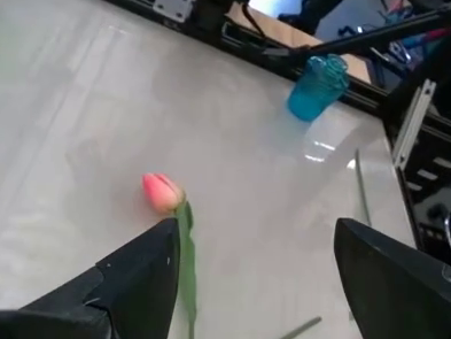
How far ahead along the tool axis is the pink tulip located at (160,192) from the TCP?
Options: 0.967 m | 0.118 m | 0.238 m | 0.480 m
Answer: 0.238 m
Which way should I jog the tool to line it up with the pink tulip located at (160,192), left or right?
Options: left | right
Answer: left
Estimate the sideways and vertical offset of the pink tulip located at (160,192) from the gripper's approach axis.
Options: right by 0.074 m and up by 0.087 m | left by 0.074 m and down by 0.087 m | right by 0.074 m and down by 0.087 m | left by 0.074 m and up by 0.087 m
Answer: left by 0.074 m and down by 0.087 m
